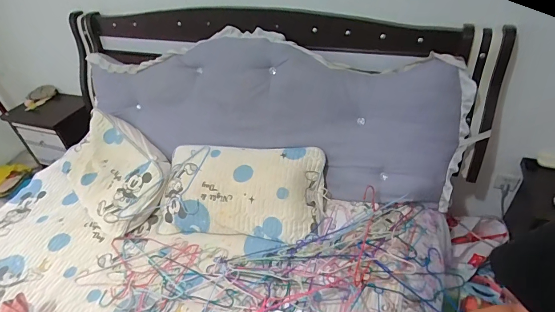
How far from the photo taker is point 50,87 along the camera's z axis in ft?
7.268

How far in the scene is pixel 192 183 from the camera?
51.14 inches

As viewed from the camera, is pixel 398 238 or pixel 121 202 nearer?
pixel 398 238

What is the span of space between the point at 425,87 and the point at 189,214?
0.963m

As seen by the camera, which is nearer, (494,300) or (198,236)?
(198,236)

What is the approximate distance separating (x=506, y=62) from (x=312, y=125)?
67.6 centimetres

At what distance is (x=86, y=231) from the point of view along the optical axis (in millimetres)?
1305

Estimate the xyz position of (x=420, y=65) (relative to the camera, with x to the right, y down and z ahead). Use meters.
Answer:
(0.493, -0.315, 1.169)

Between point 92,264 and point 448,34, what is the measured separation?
1.540 metres

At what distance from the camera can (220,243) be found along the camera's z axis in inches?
48.04

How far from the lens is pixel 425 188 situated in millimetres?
1206

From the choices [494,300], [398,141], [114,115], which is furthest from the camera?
[114,115]

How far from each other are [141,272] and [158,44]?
1029 millimetres

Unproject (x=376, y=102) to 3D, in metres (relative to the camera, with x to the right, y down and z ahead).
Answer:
(0.358, -0.195, 1.228)

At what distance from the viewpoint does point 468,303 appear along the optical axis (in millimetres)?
1399

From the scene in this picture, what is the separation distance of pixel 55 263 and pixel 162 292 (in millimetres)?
457

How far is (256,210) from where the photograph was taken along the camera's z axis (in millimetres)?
1203

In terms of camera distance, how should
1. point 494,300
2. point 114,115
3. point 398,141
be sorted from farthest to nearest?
point 114,115, point 494,300, point 398,141

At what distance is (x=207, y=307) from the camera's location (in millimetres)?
1019

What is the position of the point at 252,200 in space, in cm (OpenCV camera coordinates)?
(-8.9, 16.0, 122.0)

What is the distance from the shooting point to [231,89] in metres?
1.437

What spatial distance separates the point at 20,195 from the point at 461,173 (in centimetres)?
183.8

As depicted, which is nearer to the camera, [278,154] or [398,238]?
[398,238]
